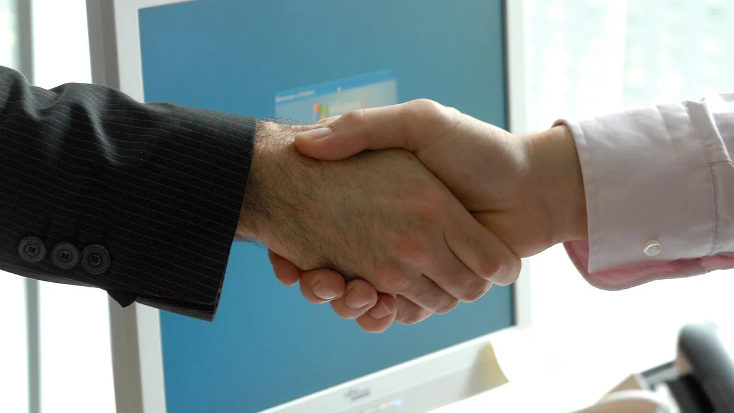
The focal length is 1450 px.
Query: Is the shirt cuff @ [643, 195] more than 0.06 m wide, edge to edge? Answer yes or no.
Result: Yes.
